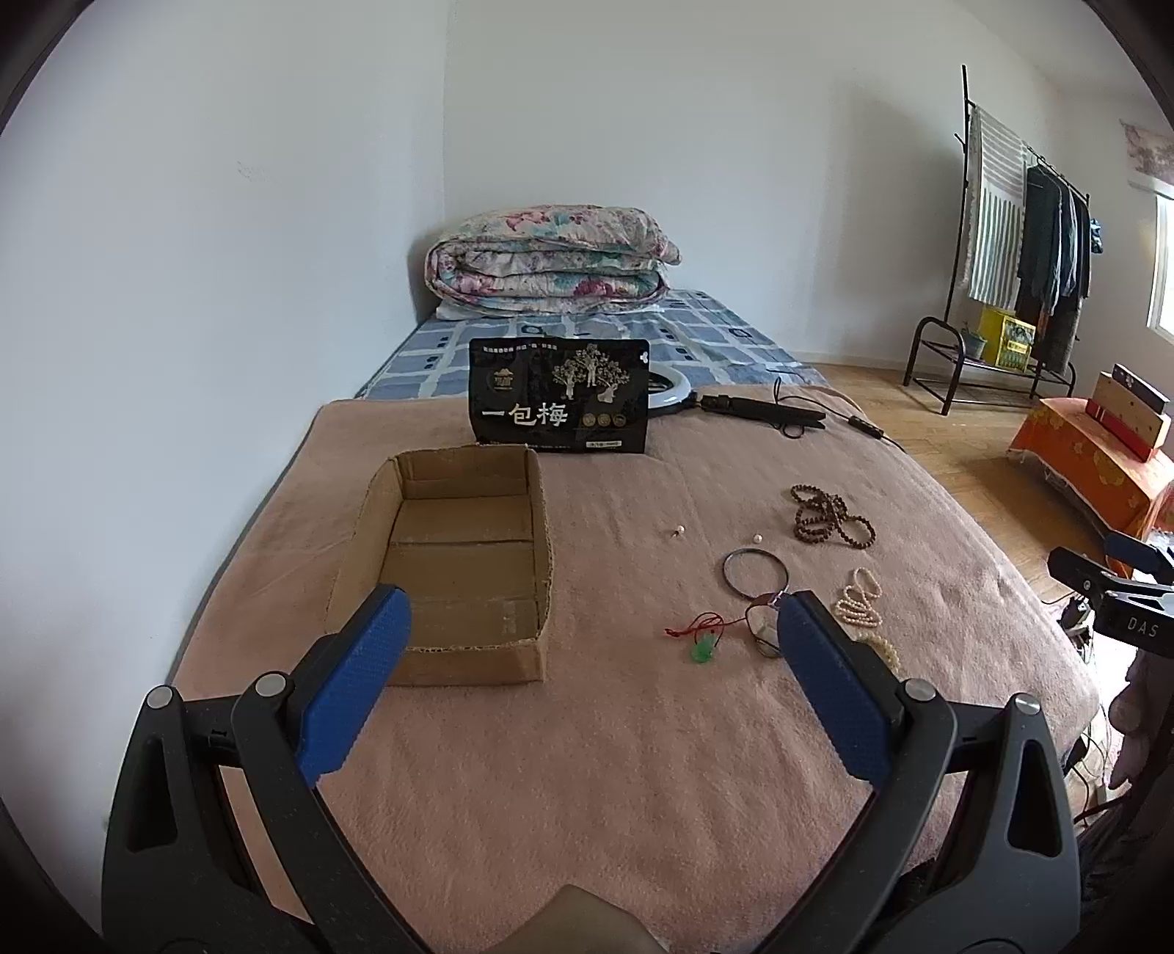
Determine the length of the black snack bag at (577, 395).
Approximately 23.4 cm
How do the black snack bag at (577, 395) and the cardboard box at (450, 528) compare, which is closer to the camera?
The cardboard box
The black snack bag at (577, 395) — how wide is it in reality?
Approximately 14.7 cm
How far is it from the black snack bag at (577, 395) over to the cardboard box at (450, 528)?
Approximately 23.9 cm
